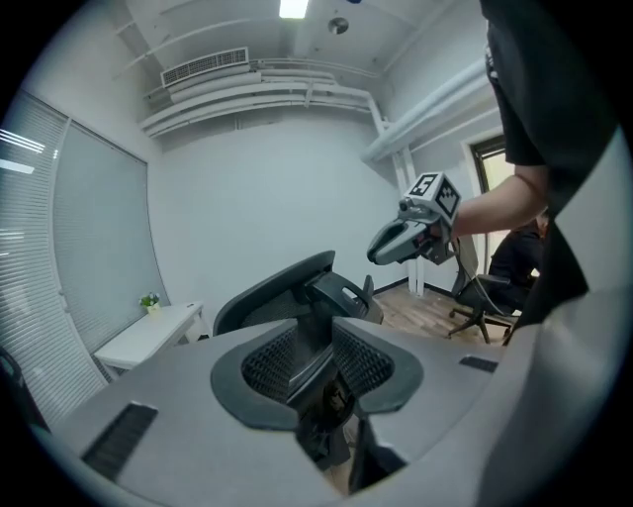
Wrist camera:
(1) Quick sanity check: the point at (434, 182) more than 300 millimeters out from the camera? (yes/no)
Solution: no
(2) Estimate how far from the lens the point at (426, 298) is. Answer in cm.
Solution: The camera is 164.3 centimeters from the point at (426, 298).
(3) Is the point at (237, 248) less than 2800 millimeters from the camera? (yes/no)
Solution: yes
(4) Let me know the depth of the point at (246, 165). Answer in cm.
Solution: 150.8 centimeters from the camera.
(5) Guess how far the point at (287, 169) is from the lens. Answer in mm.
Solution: Its depth is about 1620 millimeters.
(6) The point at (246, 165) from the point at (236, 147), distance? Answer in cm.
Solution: Best guess: 30.4 centimeters.
